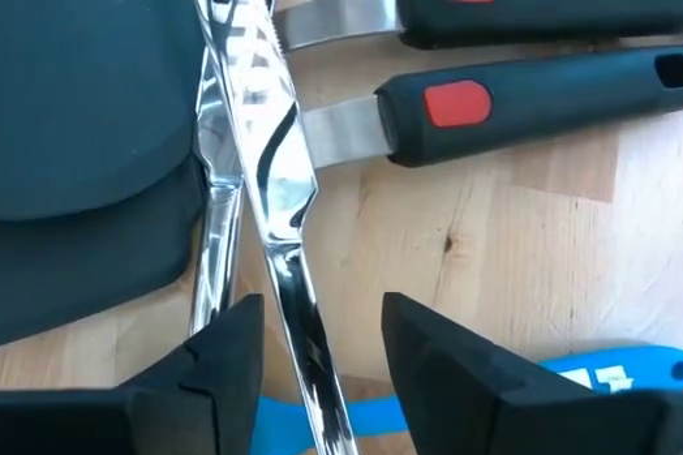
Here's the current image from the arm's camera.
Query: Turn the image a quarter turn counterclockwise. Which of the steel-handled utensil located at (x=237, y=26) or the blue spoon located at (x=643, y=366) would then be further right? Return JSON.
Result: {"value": "the blue spoon"}
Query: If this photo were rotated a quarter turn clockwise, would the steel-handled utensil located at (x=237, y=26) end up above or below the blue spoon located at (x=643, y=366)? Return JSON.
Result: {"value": "above"}
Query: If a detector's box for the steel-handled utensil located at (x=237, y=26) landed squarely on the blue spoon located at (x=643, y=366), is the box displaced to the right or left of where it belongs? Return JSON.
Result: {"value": "right"}
